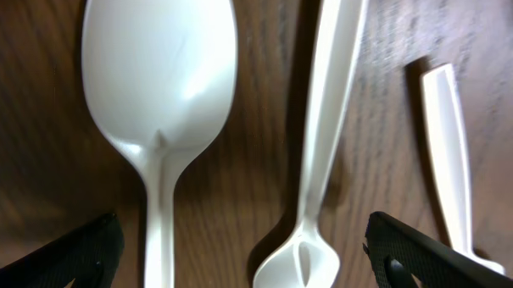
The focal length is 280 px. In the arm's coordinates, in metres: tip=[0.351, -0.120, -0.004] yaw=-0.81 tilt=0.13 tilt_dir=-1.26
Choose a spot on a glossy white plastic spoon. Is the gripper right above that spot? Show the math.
Glossy white plastic spoon: pixel (446, 135)
Spot straight below the gripper: (236, 217)
Error right in the image ≈ 0.071 m
Error up in the image ≈ 0.031 m
Image right, in the arm's axes = (cos(yaw), sin(yaw)) = (cos(-0.81), sin(-0.81)) = (0.689, -0.724)
Image up, in the arm's axes = (-sin(yaw), cos(yaw)) = (0.724, 0.689)
Move = error right × image right + error up × image up = 0.071 × (0.689, -0.724) + 0.031 × (0.724, 0.689) = (0.071, -0.030) m
Target = tip + move = (0.351, -0.120) + (0.071, -0.030) = (0.422, -0.150) m
Distance to move = √(0.071² + (-0.030)²) = 0.077 m
Lined up (within 0.02 m)? 0.077 ≥ 0.02, so no
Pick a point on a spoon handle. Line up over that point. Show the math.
Spoon handle: pixel (344, 1)
Spot straight below the gripper: (236, 217)
Error right in the image ≈ 0.027 m
Error up in the image ≈ 0.073 m
Image right, in the arm's axes = (cos(yaw), sin(yaw)) = (cos(-0.81), sin(-0.81)) = (0.689, -0.724)
Image up, in the arm's axes = (-sin(yaw), cos(yaw)) = (0.724, 0.689)
Move = error right × image right + error up × image up = 0.027 × (0.689, -0.724) + 0.073 × (0.724, 0.689) = (0.071, 0.031) m
Target = tip + move = (0.351, -0.120) + (0.071, 0.031) = (0.422, -0.089) m
Distance to move = √(0.071² + 0.031²) = 0.077 m
Lined up before the move (within 0.02 m)? 0.077 ≥ 0.02, so no
